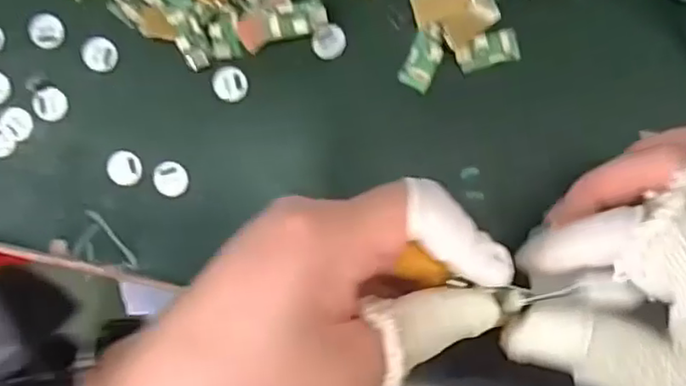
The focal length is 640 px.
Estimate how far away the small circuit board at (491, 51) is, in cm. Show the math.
Edge pixels: (455, 59), (518, 43)
Physical span ≈ 3.3 cm
Span in the image = √((518 − 455)² + (59 − 43)²) = 65 px
Distance from the camera = focal length × physical span ÷ span in the image = 640 × 3.3 ÷ 65 = 32.5 cm
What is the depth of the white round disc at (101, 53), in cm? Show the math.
Edge pixels: (80, 54), (118, 54)
Physical span ≈ 2.0 cm
Span in the image = 118 − 80 = 38 px
Distance from the camera = focal length × physical span ÷ span in the image = 640 × 2.0 ÷ 38 = 33.7 cm
